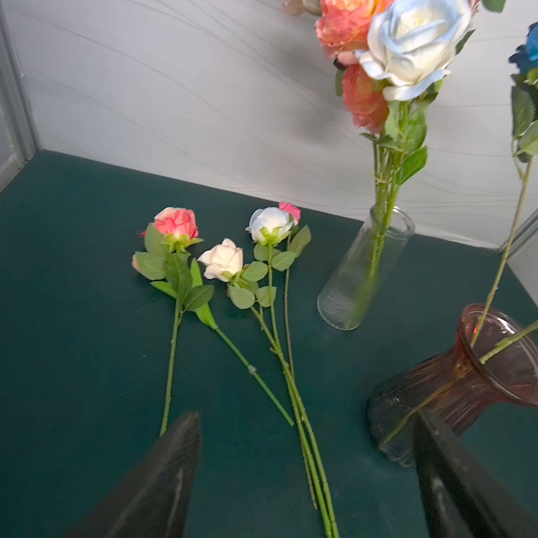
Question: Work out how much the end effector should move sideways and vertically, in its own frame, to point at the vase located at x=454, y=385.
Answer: right by 14.6 cm / down by 14.5 cm

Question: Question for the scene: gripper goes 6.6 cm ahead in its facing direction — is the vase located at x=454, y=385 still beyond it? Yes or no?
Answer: yes

